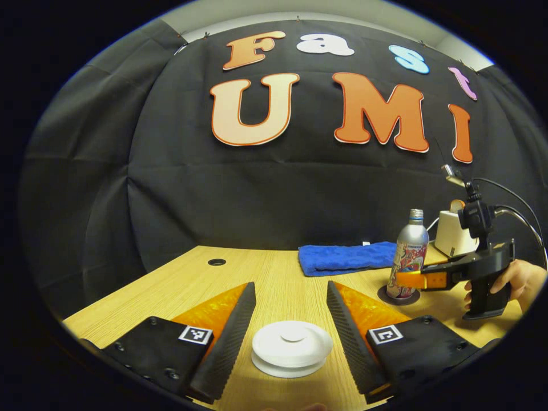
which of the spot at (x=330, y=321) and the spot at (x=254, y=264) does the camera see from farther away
the spot at (x=254, y=264)
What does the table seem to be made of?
Light wood or wood laminate
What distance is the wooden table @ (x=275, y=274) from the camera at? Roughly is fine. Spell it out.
forty-three centimetres
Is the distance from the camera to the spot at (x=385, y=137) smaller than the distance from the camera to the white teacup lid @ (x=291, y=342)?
no
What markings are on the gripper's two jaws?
Each jaw has a small black-and-white square marker on it.
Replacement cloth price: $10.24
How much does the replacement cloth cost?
The replacement cloth costs $10.24.
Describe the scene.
A gripper with two dark and orange jaws faces a light wooden table with a round white object between the jaws. A blue cloth and a bottle sit farther back, with a second hand-held gripper at the right reaching toward the bottle. Black fabric hangs behind, with large colorful letters on it.
